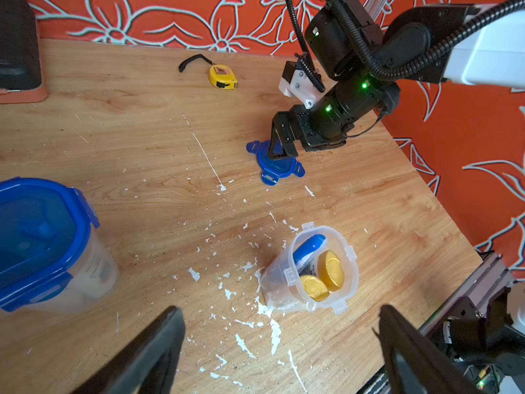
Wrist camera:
- For the next grasp on the lidded tub at (22, 239), shift left or shift right?
= left
- How far ahead, along the approach direction, is the lidded tub at (22, 239) from the gripper fingers, in centimeters? Number only.
= 6.1
